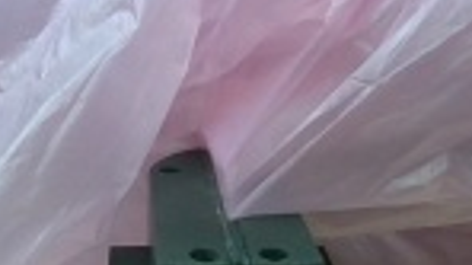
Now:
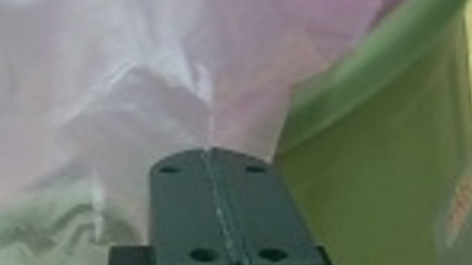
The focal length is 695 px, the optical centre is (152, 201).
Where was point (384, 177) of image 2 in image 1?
out of view
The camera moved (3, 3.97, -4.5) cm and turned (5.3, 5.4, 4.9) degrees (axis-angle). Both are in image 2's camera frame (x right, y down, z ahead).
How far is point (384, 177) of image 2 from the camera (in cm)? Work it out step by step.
In image 1: out of view, so can't triangulate
Estimated depth ~ 19.0 cm
